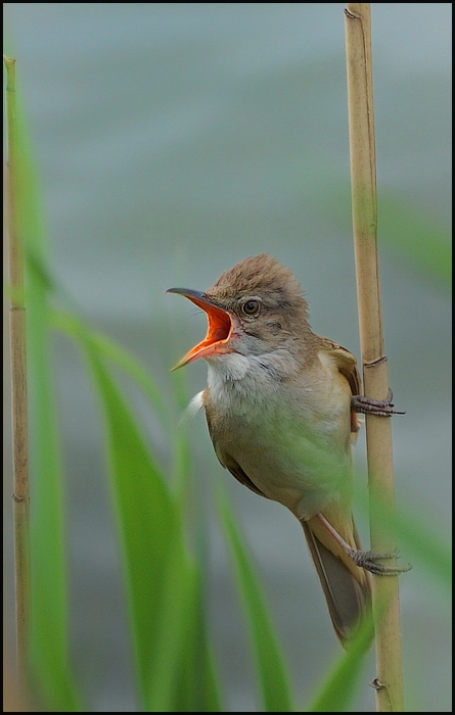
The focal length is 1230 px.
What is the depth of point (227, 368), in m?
0.550
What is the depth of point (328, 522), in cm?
62.9
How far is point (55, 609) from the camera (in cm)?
31.7
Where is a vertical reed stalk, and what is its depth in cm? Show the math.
Position in the image: (370, 345)
Edges: (355, 3), (391, 708)
Span in pixels = √((391 − 355)² + (708 − 3)²) = 706 px
True span ≈ 25.4 cm
Depth = focal length × true span / span in pixels = 1230 × 25.4 / 706 = 44.3 cm
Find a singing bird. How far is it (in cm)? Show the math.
Position in the image: (287, 419)
Edges: (235, 266), (355, 630)
Span in pixels = √((355 − 235)² + (630 − 266)²) = 383 px
True span ≈ 17.5 cm
Depth = focal length × true span / span in pixels = 1230 × 17.5 / 383 = 56.2 cm
